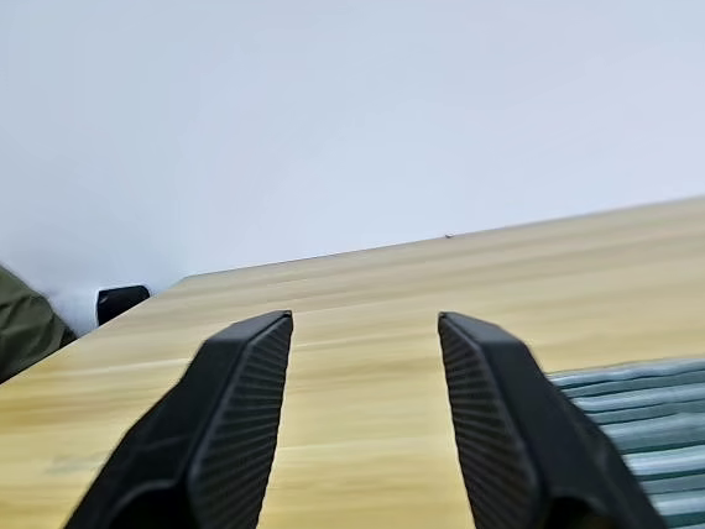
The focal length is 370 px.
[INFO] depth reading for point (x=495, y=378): 0.06 m
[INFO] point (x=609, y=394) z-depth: 0.31 m
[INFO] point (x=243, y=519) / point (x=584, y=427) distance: 0.06 m
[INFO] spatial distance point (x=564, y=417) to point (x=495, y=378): 0.01 m
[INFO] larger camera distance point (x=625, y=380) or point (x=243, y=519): point (x=625, y=380)
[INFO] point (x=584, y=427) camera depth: 0.06 m
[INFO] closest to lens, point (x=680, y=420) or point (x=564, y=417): point (x=564, y=417)
